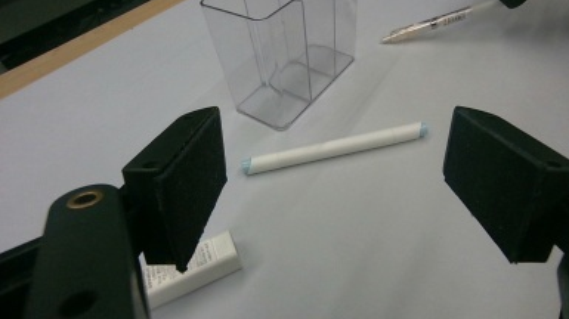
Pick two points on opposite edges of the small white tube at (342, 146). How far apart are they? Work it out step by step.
Real size ≈ 14.4 cm
Endpoints: (243, 167), (425, 129)
Apparent size = sqrt((425 - 243)^2 + (167 - 129)^2) = 186 px
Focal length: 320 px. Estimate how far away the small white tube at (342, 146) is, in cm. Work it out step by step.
Distance = focal length * real size / apparent size = 320 * 14.4 / 186 = 24.8 cm
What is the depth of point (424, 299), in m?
0.18
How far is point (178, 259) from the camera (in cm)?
7.8
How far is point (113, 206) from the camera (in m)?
0.07
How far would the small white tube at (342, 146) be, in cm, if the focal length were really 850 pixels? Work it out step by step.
Distance = focal length * real size / apparent size = 850 * 14.4 / 186 = 65.8 cm
